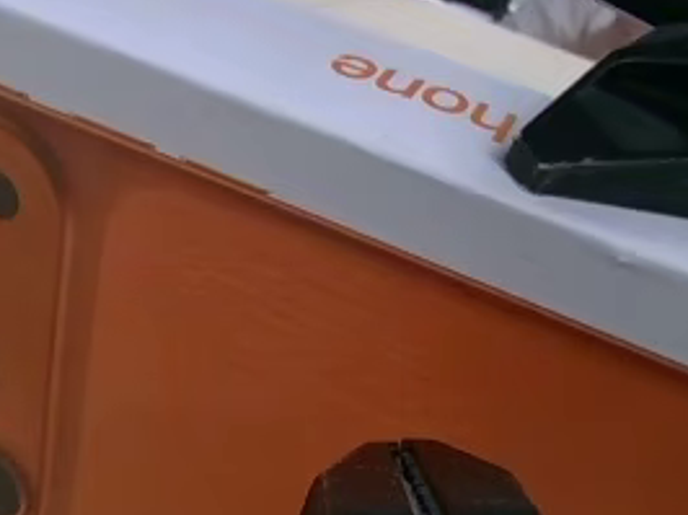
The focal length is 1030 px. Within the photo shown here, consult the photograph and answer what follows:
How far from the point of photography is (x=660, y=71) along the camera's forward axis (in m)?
0.115

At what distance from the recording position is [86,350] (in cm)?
12.7

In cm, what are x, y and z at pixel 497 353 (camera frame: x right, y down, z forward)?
(1.6, 1.0, 11.1)

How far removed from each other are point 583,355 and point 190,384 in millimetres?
47

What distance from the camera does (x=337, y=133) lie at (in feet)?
0.357

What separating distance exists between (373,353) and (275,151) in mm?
25

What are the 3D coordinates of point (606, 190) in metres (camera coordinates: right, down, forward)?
(0.026, -0.006, 0.104)

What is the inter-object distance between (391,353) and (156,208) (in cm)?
3.2

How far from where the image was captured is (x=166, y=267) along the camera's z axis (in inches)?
4.74

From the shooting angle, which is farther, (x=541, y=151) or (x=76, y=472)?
(x=76, y=472)

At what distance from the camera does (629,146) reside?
0.343ft

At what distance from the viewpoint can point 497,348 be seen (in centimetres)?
11.1

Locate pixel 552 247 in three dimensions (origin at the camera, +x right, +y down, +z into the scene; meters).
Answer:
(0.020, -0.001, 0.103)

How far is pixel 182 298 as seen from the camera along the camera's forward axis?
0.121 metres

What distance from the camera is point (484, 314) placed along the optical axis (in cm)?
11.0

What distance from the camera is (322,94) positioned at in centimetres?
11.4

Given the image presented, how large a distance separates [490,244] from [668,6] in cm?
10.5

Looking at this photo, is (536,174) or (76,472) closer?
(536,174)

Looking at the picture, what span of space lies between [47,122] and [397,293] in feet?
0.147
